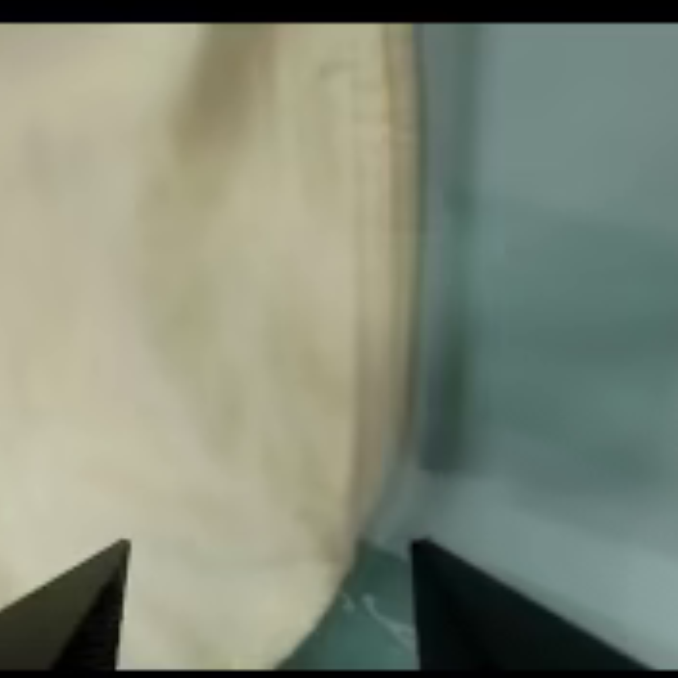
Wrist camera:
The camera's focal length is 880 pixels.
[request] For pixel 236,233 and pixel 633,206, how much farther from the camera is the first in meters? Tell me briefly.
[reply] Pixel 236,233 sits deeper in the scene than pixel 633,206, by 0.044 m.
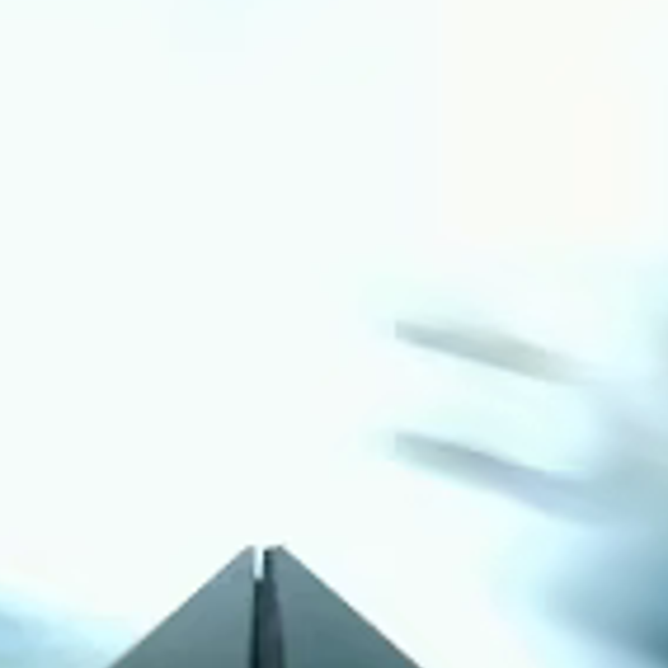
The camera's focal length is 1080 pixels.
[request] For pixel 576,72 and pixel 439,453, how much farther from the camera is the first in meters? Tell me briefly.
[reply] Pixel 576,72 sits deeper in the scene than pixel 439,453, by 0.081 m.
